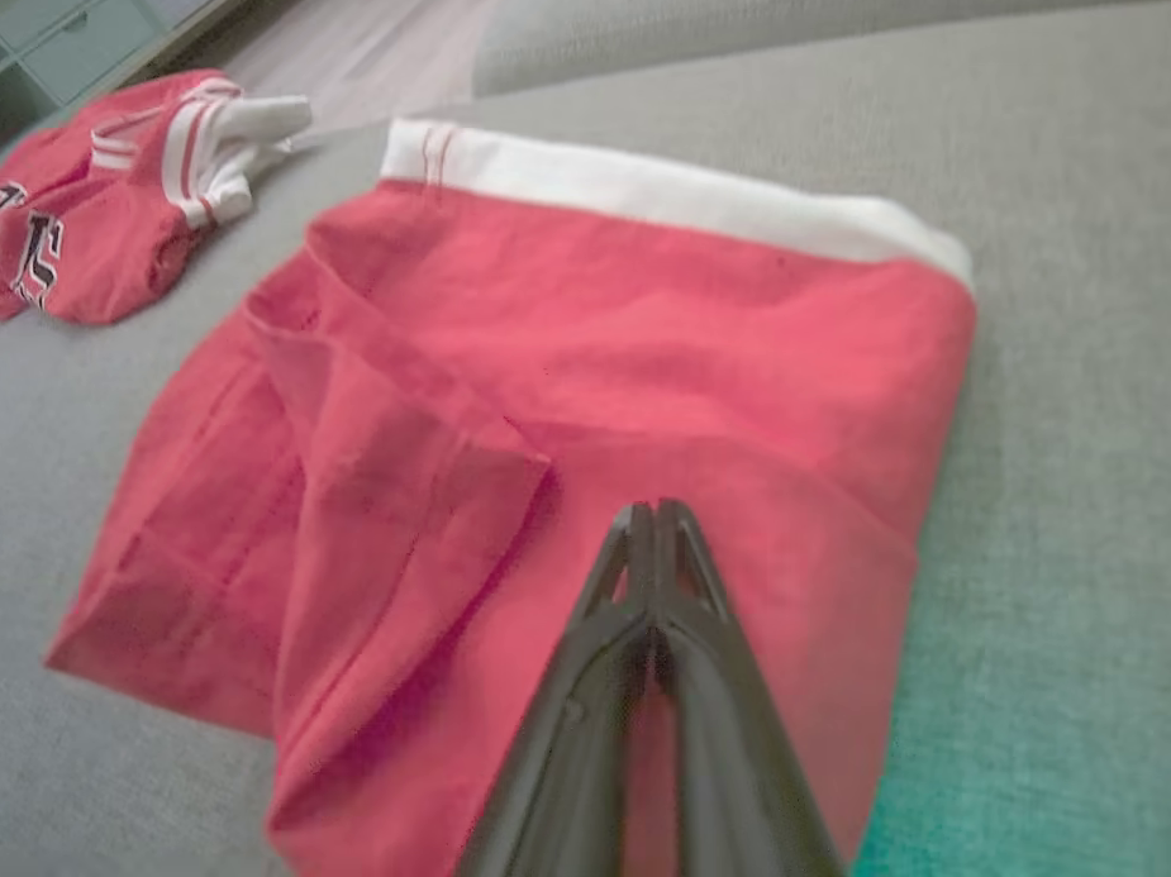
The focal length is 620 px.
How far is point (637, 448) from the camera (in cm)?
11.2
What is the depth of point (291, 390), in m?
0.124
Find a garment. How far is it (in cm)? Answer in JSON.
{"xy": [570, 330], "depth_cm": 13.8}
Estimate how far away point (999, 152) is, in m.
0.188
